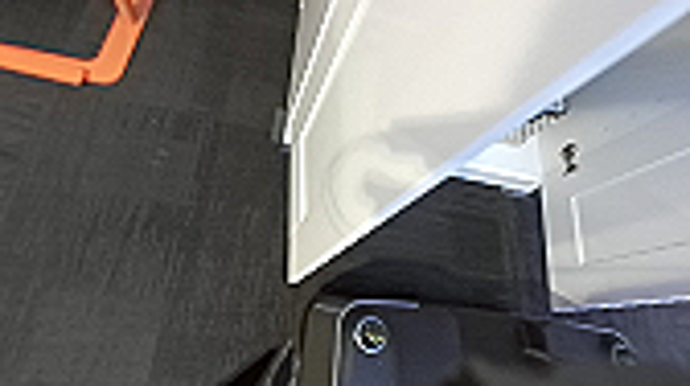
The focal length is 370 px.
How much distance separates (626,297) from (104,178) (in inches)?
47.51

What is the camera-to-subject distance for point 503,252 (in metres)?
1.086

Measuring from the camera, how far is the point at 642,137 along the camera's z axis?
2.688ft

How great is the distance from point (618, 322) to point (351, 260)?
35.09 inches

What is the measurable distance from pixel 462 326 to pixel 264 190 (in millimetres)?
542

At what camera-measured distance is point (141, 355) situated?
71.6 centimetres

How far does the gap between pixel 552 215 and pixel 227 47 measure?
3.375ft

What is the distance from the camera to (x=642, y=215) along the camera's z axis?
81.1cm

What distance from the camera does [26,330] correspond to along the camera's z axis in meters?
0.673

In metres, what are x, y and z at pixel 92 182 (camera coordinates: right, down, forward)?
(-0.538, -0.045, 0.795)

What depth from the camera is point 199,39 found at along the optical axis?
1001mm

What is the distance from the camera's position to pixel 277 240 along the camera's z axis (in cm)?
88.1

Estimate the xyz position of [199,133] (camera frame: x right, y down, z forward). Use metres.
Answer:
(-0.348, -0.173, 0.909)

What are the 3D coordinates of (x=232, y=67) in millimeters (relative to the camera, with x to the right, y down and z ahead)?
(-294, -370, 1001)

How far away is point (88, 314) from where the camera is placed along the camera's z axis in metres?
0.712

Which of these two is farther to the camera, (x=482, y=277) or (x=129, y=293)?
(x=482, y=277)

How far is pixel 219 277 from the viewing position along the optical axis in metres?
0.813

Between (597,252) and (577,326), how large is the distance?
0.262 metres

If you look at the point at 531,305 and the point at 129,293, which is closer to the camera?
the point at 129,293

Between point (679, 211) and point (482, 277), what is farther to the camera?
point (482, 277)

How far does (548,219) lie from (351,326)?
763 mm
